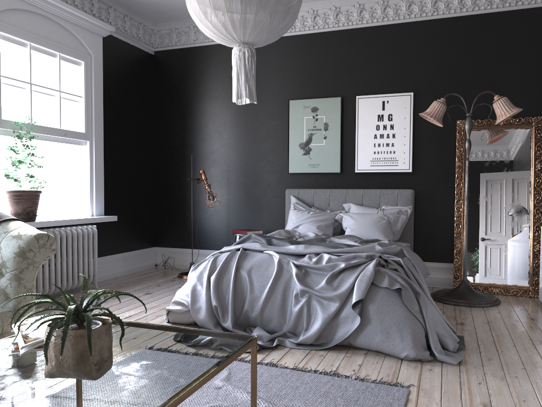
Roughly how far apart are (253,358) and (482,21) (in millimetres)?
5569

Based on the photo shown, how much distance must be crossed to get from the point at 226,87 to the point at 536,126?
4280 millimetres

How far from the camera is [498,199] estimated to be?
586cm

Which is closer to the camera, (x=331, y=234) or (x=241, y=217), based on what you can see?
(x=331, y=234)

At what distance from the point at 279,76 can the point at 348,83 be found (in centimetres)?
104

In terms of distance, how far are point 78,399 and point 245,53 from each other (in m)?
2.32

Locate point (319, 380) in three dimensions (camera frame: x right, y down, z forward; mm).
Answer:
(326, 1113, 3124)

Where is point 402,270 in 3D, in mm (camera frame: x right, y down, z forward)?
(1126, 490, 4032)

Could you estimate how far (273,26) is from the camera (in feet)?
9.88

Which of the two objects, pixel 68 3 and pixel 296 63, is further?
pixel 296 63

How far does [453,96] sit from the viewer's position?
6.10 meters

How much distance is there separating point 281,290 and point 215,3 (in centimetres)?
232

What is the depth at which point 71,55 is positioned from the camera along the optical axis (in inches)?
229

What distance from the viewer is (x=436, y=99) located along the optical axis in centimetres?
617

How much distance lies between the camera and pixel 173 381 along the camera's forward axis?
67.1 inches

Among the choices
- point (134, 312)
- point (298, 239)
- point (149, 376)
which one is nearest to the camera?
point (149, 376)

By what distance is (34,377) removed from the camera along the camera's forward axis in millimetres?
1740

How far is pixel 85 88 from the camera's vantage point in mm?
6061

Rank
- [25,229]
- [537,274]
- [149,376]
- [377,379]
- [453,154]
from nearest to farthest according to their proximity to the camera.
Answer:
[149,376], [377,379], [25,229], [537,274], [453,154]

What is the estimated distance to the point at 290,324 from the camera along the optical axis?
392cm

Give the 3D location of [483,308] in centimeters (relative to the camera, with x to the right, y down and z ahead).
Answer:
(233, 105, 515)

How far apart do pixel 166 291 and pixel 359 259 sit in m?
2.82

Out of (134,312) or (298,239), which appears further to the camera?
(298,239)
